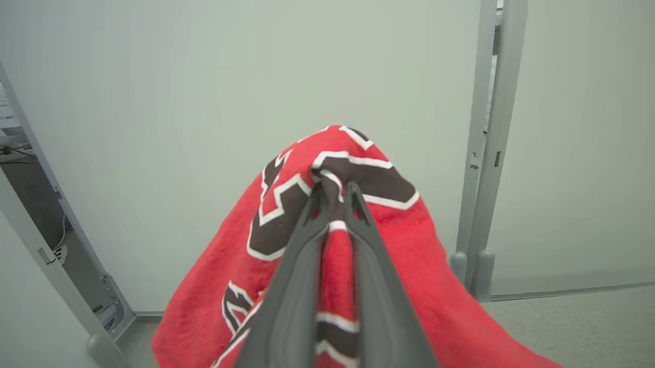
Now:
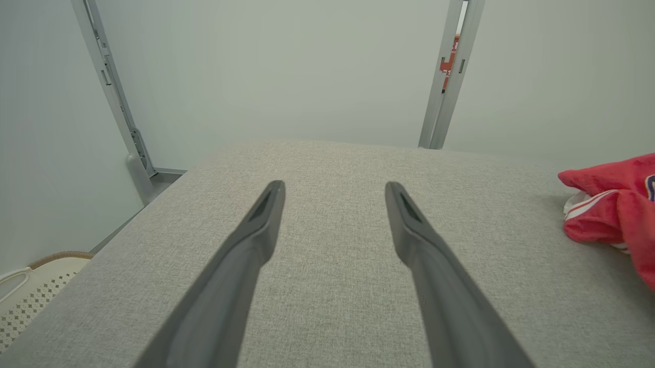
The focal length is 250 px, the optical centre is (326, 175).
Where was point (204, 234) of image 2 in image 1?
out of view
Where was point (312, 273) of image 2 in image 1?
out of view
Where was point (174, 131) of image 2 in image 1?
[151, 270]
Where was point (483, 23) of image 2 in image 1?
[517, 110]
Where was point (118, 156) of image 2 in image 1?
[77, 344]
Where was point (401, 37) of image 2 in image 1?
[419, 138]
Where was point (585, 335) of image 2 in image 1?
out of view
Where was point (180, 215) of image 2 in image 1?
out of view
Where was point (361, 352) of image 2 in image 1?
out of view
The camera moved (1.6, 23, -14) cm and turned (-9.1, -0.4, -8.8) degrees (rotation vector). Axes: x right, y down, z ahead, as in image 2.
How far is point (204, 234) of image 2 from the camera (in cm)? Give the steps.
Same point in image 1: out of view, so can't triangulate
Depth ≈ 27.1 cm
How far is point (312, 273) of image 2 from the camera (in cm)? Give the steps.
Same point in image 1: out of view, so can't triangulate
Depth ≈ 22.7 cm
